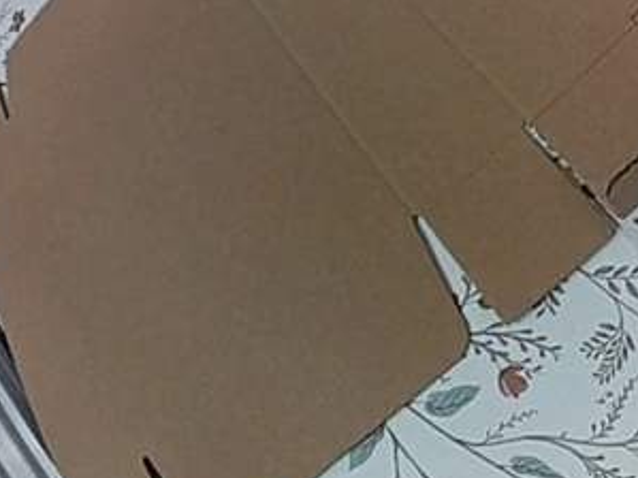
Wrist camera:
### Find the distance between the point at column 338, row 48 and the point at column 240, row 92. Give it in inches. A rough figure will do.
Approximately 2 inches

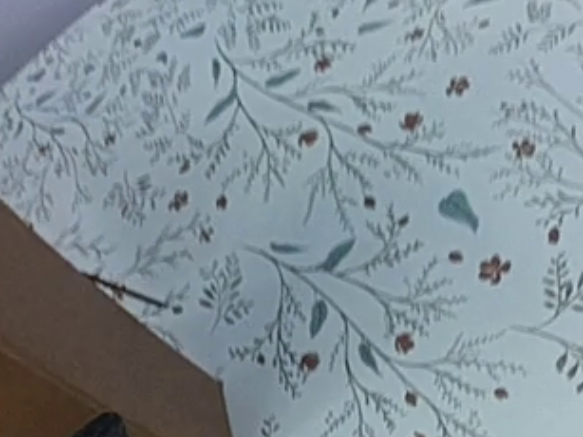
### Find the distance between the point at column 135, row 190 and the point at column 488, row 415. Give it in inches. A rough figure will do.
Approximately 13 inches

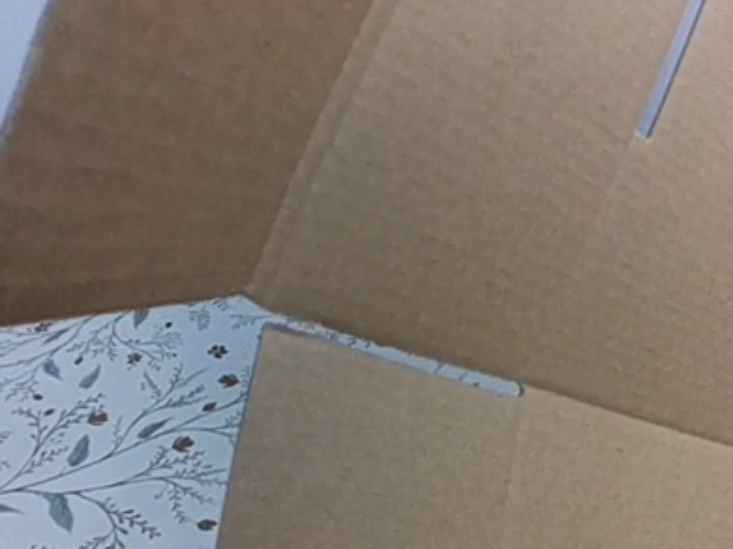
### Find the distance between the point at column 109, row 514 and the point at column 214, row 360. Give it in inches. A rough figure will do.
Approximately 7 inches

